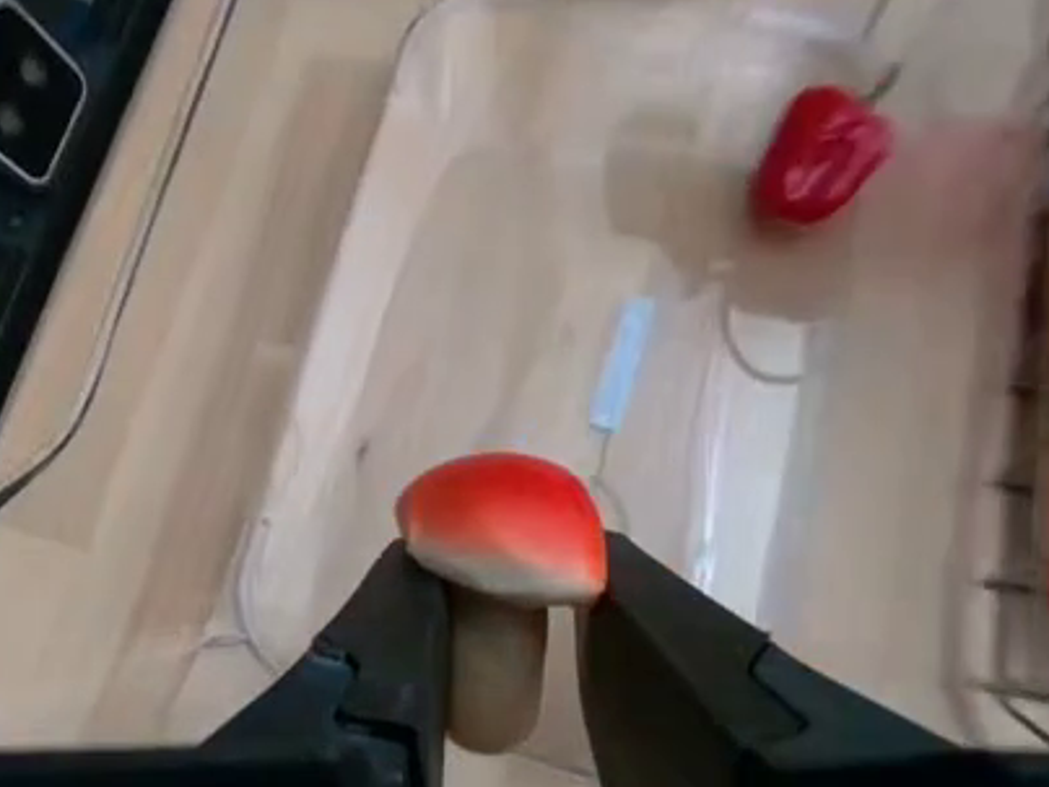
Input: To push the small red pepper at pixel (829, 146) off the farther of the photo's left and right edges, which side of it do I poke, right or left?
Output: right
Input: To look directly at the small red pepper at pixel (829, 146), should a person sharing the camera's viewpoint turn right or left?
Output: right
